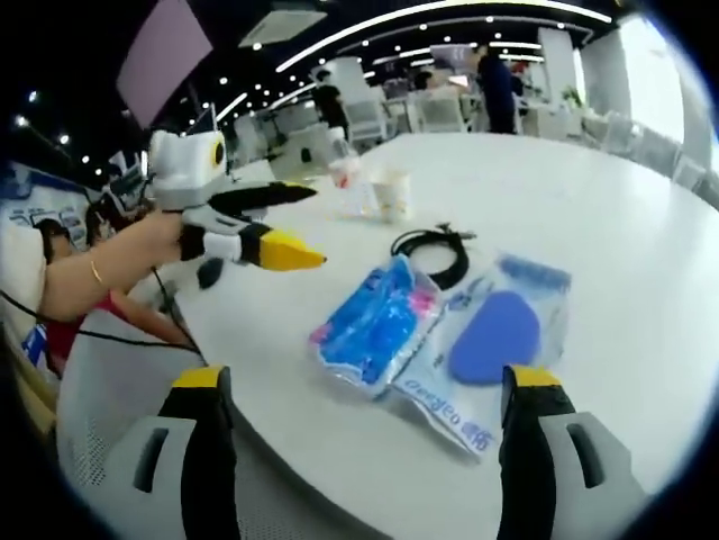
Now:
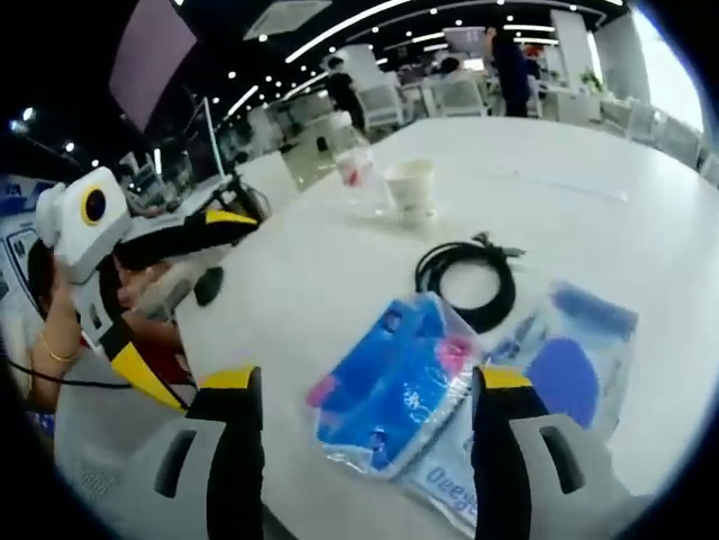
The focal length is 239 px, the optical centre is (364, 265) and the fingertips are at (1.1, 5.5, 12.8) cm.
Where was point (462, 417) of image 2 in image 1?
[429, 346]
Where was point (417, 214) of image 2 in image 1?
[393, 211]
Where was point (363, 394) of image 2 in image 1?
[353, 333]
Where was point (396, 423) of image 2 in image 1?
[378, 351]
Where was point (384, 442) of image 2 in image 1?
[371, 367]
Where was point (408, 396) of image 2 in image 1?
[387, 333]
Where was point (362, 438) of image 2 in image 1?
[353, 362]
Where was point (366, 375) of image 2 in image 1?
[355, 320]
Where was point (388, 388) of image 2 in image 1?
[371, 328]
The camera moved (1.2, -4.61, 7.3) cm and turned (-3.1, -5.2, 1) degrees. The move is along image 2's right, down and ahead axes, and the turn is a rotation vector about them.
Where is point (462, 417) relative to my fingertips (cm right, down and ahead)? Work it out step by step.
Match in image 1: (429, 346)
Lens distortion: too large to triangulate
Estimated depth ≈ 13.4 cm
Right of the camera ≈ 7.0 cm
Down from the camera ≈ 10.8 cm
From the fingertips = (right, down, depth) − fingertips = (7.0, 10.8, 13.4) − (1.1, 5.5, 12.8) = (5.9, 5.3, 0.6) cm
Between the fingers? no
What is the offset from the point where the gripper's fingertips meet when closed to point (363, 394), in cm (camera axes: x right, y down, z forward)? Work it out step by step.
Match in image 1: (353, 333)
Lens distortion: too large to triangulate
Estimated depth ≈ 14.7 cm
Right of the camera ≈ -0.1 cm
Down from the camera ≈ 8.8 cm
From the fingertips = (right, down, depth) − fingertips = (-0.1, 8.8, 14.7) − (1.1, 5.5, 12.8) = (-1.2, 3.3, 1.9) cm
Between the fingers? no
